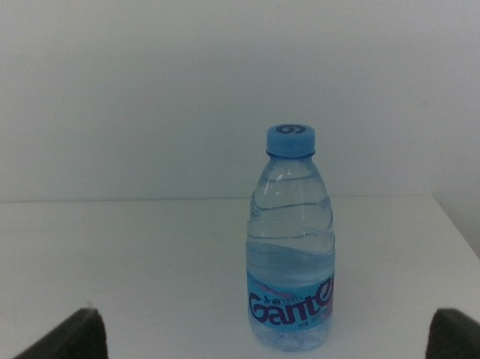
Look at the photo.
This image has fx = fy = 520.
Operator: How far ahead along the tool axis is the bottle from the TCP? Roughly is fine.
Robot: Something like 23 centimeters.
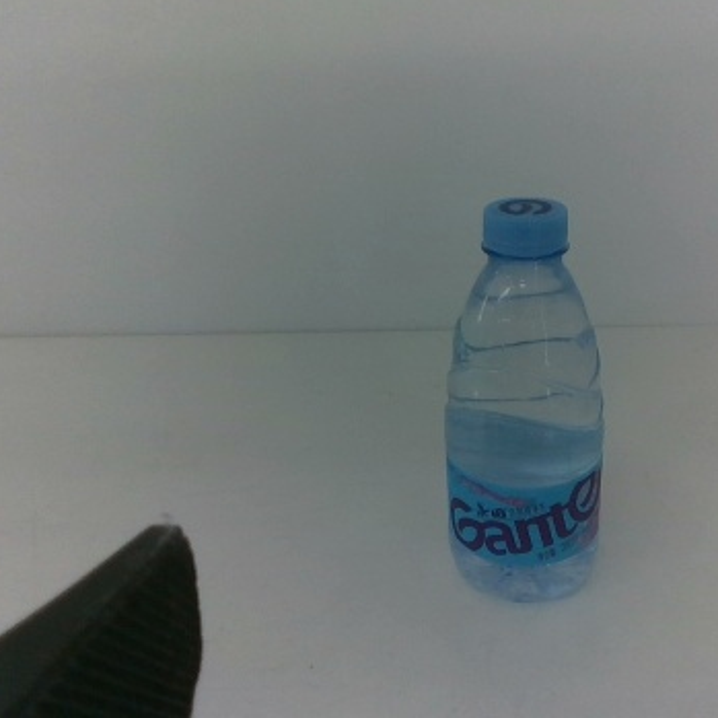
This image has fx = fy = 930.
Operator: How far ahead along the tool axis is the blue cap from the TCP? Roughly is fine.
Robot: Something like 23 centimeters.
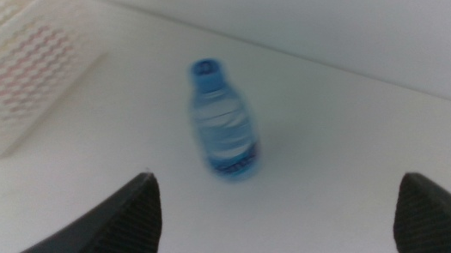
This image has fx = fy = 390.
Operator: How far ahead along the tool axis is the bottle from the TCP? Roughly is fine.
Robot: Something like 24 centimeters.
